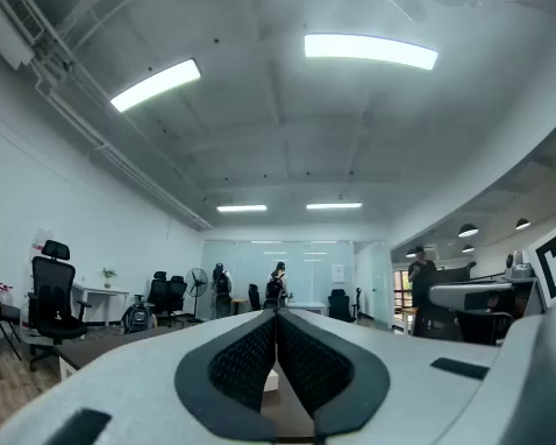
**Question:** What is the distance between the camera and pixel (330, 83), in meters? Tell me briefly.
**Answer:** Looks like 2.15 metres.

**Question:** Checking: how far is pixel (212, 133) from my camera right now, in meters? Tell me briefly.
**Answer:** Approximately 3.11 metres.

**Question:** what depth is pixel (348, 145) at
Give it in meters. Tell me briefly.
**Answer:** Estimated at 3.28 metres.

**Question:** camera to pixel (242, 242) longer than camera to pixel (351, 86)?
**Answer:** yes

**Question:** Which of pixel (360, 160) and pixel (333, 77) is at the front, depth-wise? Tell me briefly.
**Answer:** Pixel (333, 77), by the look of it.

